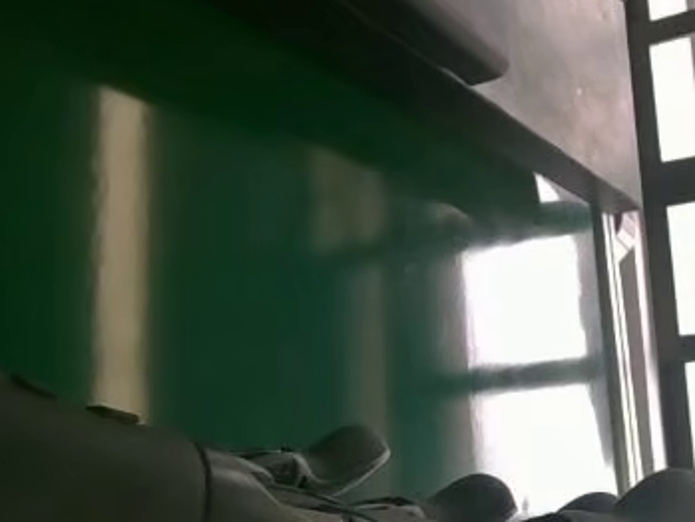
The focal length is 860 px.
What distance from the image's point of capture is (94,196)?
1.113 ft

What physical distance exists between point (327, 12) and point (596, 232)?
436mm

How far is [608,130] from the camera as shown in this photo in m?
0.714

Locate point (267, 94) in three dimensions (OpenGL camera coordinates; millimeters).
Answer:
(-36, 81, -429)

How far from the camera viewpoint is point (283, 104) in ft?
1.436

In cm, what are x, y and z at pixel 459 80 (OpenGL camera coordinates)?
(6.6, 10.4, -49.2)

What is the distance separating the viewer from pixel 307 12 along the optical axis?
42.8 cm

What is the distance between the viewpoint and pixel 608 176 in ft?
2.307

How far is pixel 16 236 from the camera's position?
311 mm

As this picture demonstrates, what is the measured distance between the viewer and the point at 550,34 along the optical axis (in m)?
0.610

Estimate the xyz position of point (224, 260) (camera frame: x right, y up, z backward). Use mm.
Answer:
(-52, 0, -392)

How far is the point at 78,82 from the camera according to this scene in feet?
1.116

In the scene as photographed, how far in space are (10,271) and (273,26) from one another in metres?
0.190

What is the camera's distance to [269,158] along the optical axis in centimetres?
42.4

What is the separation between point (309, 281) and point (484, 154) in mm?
226
